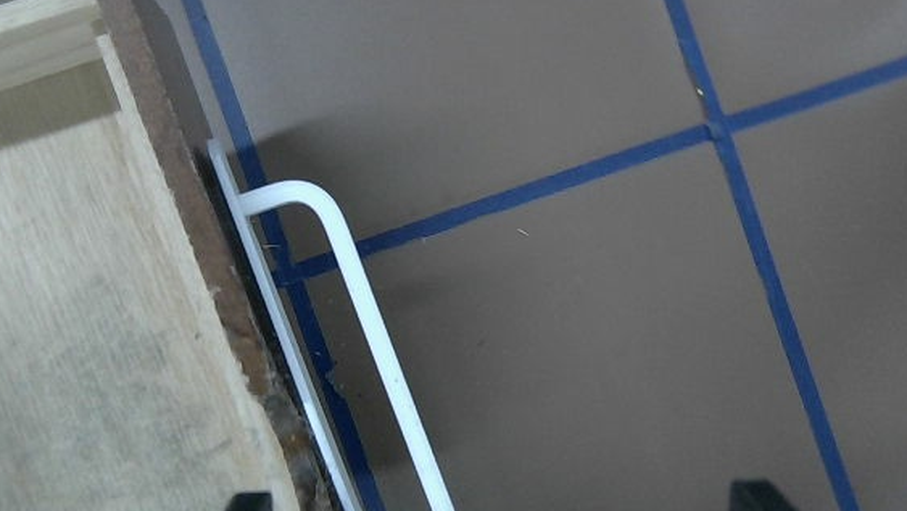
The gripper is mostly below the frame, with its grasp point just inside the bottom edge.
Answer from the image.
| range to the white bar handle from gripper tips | 0.133 m |
